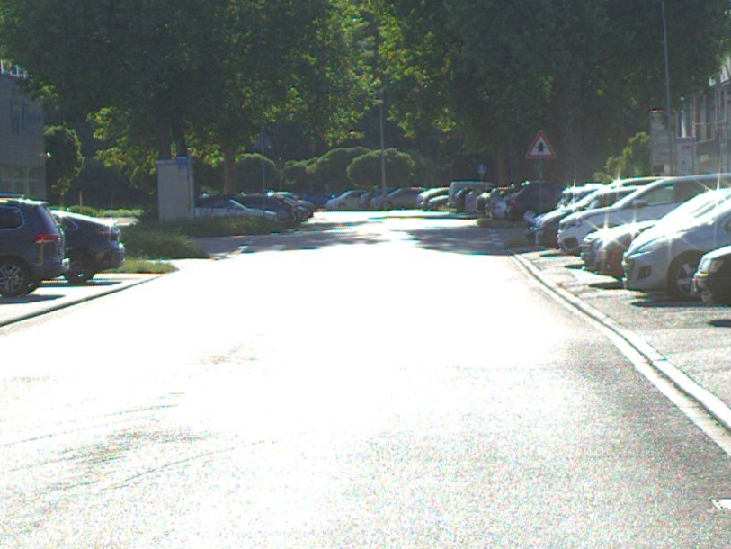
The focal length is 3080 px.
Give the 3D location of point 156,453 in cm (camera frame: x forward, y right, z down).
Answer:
(1917, -130, 110)

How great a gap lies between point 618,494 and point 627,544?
8.41ft

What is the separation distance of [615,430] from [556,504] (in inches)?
188

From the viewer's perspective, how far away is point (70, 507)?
16.1 m

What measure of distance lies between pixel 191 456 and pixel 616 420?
4.27 meters

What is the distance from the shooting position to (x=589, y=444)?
20.0 m

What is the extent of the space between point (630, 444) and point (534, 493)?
322 centimetres

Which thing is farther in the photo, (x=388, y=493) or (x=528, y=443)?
(x=528, y=443)

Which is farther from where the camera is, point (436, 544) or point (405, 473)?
point (405, 473)

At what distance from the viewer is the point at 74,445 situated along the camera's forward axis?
2008 cm

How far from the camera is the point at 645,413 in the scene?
2249 cm

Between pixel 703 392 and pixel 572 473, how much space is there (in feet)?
20.1

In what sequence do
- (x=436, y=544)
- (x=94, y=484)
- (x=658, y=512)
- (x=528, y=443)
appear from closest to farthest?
(x=436, y=544)
(x=658, y=512)
(x=94, y=484)
(x=528, y=443)

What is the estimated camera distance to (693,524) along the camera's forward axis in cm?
1545

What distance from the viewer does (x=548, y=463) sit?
18646 millimetres

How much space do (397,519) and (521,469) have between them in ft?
9.53

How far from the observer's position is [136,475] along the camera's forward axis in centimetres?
1781

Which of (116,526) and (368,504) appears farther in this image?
(368,504)

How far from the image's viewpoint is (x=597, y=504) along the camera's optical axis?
1636cm

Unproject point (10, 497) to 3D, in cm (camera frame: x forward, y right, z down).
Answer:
(1677, -193, 120)

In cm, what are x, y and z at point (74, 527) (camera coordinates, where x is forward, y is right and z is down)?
(1503, -142, 122)

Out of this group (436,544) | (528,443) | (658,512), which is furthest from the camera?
(528,443)

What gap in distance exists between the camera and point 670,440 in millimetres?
20218
